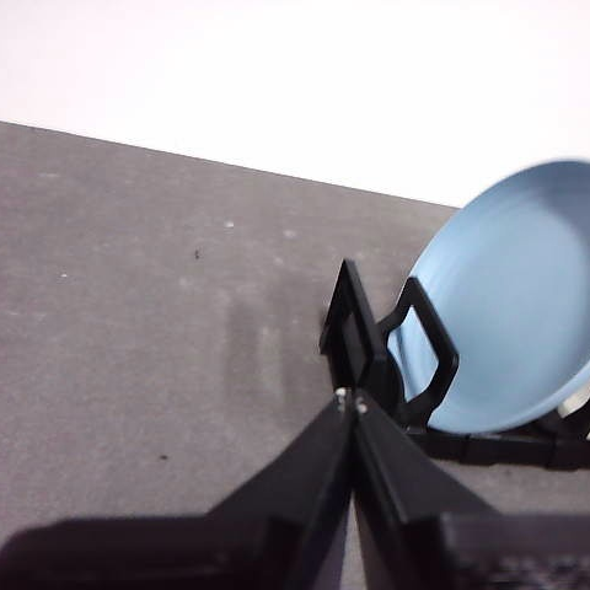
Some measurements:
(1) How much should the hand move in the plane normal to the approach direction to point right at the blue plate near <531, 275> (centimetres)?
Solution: right 13 centimetres; down 5 centimetres
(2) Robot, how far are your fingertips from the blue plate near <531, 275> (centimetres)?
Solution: 29 centimetres
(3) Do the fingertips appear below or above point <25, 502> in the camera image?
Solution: above
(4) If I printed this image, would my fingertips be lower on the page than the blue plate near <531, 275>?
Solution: yes
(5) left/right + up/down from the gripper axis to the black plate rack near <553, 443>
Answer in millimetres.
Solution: right 139 millimetres; down 158 millimetres
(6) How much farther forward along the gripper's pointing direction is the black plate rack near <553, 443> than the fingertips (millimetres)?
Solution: 211 millimetres
